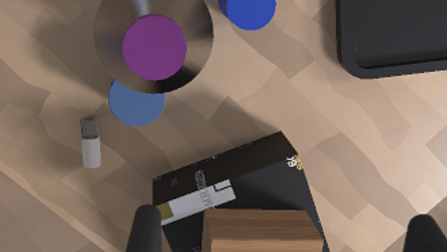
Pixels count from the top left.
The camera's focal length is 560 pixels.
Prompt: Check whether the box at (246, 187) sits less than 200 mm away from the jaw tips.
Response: no

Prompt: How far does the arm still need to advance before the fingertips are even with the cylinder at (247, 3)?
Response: about 270 mm

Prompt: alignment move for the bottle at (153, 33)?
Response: 42 mm to the left, 6 mm up

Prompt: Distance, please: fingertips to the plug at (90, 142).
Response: about 318 mm

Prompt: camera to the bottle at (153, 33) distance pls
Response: about 258 mm

